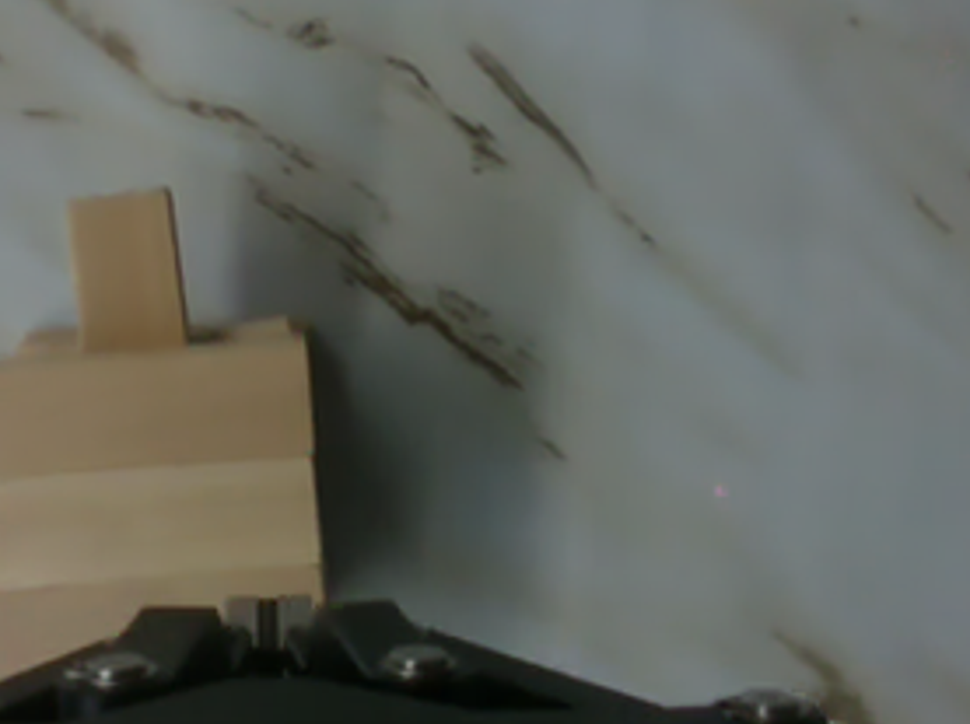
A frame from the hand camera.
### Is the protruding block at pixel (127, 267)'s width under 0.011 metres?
No

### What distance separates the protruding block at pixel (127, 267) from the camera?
Approx. 0.368 metres

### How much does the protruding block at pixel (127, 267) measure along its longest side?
Approx. 0.037 metres

